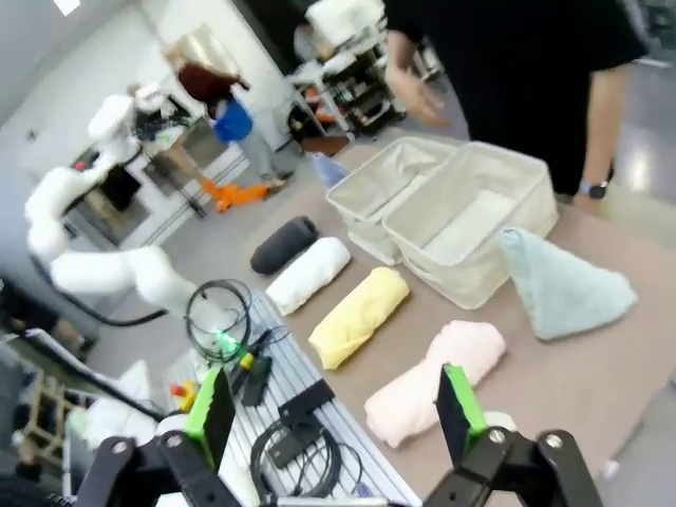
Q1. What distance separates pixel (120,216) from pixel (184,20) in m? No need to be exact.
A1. Roughly 2.4 m

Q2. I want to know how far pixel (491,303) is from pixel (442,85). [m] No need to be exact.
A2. Roughly 3.4 m

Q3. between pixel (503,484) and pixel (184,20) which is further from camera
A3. Pixel (184,20)

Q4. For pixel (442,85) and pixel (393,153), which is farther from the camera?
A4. Pixel (442,85)

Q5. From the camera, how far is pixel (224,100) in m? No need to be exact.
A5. Roughly 2.9 m

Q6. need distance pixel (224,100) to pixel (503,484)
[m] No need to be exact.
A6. Roughly 3.3 m

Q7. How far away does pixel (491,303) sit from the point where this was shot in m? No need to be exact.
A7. Roughly 0.6 m

